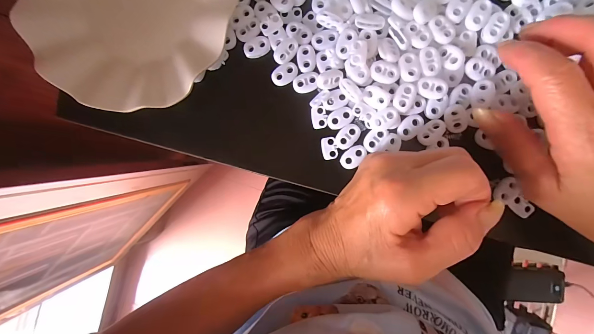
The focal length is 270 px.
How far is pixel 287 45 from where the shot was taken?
22.2 cm

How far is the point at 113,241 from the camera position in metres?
0.794

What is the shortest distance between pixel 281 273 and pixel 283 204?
22.8 cm

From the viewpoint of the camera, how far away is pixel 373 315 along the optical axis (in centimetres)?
24.4

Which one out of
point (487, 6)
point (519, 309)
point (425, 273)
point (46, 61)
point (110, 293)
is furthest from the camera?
point (110, 293)

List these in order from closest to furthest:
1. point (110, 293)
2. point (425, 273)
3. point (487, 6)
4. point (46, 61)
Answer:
point (425, 273), point (487, 6), point (46, 61), point (110, 293)

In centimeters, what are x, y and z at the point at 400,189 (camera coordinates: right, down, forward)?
(5.6, 1.2, 14.8)

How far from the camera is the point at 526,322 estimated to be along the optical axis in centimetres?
58.5

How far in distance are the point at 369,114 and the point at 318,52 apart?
0.215 ft

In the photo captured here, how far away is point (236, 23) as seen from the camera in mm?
228

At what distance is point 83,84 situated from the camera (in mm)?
230

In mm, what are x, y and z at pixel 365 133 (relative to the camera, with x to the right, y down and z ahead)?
(56, -27, 224)

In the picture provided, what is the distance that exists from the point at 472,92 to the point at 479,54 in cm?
2.8

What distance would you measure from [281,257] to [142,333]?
13.8 centimetres

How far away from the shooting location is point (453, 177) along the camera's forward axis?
145 millimetres

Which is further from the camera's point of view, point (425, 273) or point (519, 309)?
point (519, 309)

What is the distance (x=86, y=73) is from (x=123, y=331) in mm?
221

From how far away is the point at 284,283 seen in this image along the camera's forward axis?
201 millimetres

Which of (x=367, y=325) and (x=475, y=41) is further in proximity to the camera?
(x=367, y=325)

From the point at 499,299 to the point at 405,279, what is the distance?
1.145 feet

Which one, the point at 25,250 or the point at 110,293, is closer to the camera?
the point at 25,250

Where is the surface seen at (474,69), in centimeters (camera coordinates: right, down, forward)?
(13.5, -7.5, 20.9)

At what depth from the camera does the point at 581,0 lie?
19.9 centimetres
